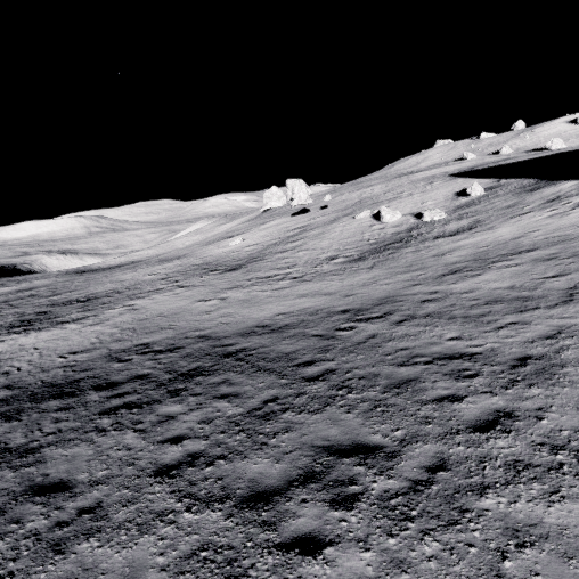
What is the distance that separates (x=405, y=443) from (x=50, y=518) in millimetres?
6229

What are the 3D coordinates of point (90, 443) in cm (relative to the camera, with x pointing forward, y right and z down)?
(858, -469, 361)

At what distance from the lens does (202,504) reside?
603 centimetres

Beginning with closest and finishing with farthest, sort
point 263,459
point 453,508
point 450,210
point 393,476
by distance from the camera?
1. point 453,508
2. point 393,476
3. point 263,459
4. point 450,210

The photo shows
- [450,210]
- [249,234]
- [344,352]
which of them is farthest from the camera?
[249,234]

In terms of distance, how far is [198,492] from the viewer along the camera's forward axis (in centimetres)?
631

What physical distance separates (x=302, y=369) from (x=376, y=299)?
611 centimetres

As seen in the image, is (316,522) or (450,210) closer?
(316,522)

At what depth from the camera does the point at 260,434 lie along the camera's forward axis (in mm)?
7684

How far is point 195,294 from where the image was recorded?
84.4 feet

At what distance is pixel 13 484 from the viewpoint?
750 centimetres

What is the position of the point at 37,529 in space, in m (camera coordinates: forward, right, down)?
(6.12, -4.21, 3.97)

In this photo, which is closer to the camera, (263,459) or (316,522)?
(316,522)

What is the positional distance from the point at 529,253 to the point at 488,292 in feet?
14.5

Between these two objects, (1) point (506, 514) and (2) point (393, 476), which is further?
(2) point (393, 476)

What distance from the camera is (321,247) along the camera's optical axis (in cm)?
3074

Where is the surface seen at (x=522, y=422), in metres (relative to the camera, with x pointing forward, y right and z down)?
(6.48, 3.90, 2.21)

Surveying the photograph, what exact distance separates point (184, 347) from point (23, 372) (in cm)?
752

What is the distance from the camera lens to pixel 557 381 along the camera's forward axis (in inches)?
292

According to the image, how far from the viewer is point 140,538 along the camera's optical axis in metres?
5.56

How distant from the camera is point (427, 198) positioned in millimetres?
34490

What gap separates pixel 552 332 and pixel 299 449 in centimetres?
694

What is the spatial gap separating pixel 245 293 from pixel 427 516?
18.3 metres
